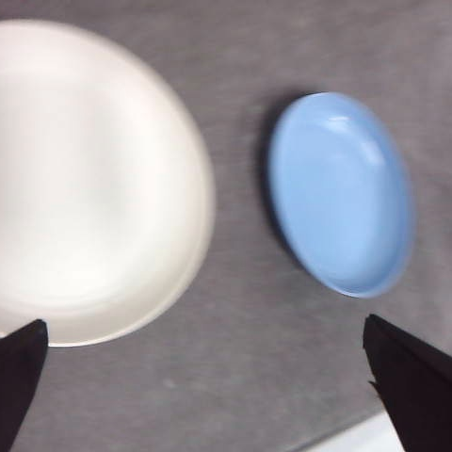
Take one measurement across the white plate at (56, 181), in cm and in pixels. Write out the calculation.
Physical size ≈ 20.4 cm
Edges: (57, 24), (57, 345)
Size in pixels = 345 − 24 = 321 px
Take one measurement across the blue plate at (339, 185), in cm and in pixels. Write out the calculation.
Physical size ≈ 20.1 cm
Edges: (311, 95), (371, 296)
Size in pixels = √((371 − 311)² + (296 − 95)²) = 210 px
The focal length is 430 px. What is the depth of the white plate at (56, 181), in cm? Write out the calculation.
Depth = focal length × physical size / size in pixels = 430 × 20.4 / 321 = 27.3 cm
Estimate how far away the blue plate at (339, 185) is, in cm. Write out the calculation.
Depth = focal length × physical size / size in pixels = 430 × 20.1 / 210 = 41.2 cm
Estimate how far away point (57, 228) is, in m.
0.281
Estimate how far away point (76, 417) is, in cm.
27.0
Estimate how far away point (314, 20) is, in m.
0.482
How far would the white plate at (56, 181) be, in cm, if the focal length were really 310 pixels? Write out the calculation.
Depth = focal length × physical size / size in pixels = 310 × 20.4 / 321 = 19.7 cm
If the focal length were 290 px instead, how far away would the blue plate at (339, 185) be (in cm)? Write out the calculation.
Depth = focal length × physical size / size in pixels = 290 × 20.1 / 210 = 27.8 cm
